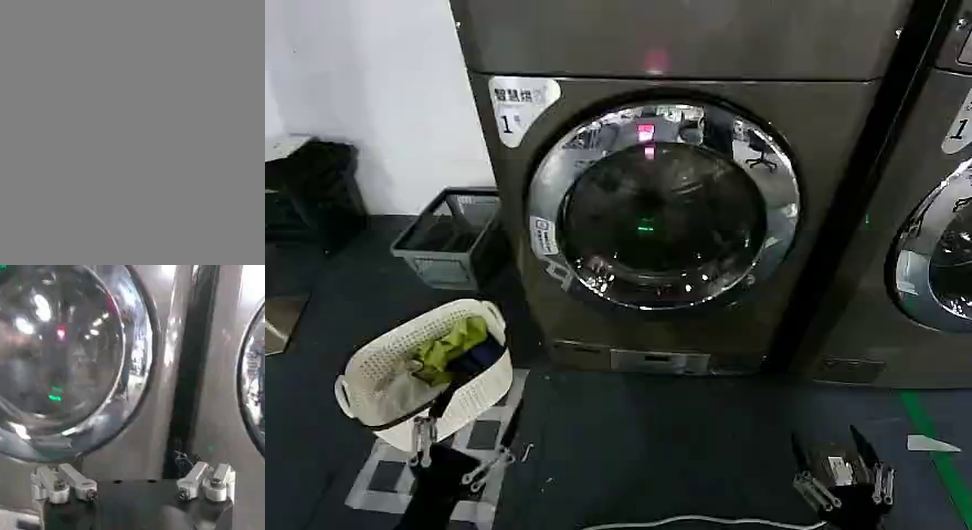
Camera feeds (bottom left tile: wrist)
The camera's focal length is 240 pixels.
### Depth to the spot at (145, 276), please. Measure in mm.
Approx. 547 mm.

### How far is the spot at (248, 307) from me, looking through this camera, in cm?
Approx. 56.4 cm.

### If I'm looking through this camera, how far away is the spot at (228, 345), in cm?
Approx. 57.7 cm.

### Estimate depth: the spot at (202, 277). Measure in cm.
Approx. 57.9 cm.

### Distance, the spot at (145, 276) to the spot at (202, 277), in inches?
Approx. 5.6 in.

